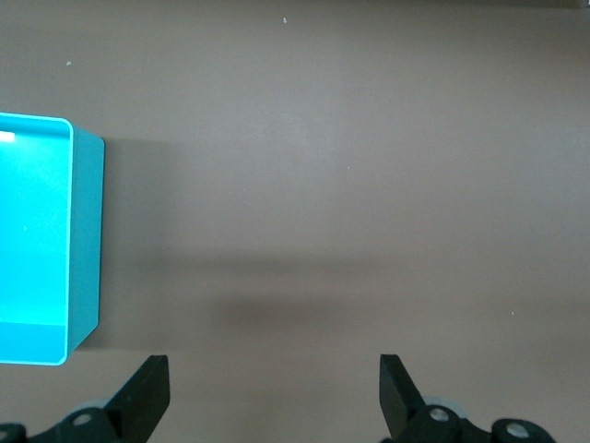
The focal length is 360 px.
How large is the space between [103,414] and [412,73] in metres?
0.580

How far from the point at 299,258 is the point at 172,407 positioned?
327 mm

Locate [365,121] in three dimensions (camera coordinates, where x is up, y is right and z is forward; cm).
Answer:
(16.2, 10.5, 55.4)

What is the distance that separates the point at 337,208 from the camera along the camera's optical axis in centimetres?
56.7

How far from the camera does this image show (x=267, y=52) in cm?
53.5

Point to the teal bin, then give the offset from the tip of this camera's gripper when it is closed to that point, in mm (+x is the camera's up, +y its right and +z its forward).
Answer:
(83, 240), offset (42, -285, 324)

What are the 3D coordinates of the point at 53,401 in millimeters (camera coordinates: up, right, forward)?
(-288, -399, 579)

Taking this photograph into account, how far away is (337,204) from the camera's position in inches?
22.32

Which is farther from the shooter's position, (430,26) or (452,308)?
(452,308)

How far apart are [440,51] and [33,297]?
2.434 feet

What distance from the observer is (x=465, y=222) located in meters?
0.581

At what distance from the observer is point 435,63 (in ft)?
1.802

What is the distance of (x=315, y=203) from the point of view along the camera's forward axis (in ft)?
1.853

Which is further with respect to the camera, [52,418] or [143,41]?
[52,418]

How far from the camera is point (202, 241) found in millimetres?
562

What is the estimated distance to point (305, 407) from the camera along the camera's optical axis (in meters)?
0.603

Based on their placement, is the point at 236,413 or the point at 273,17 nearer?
the point at 273,17

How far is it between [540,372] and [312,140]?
0.562 metres
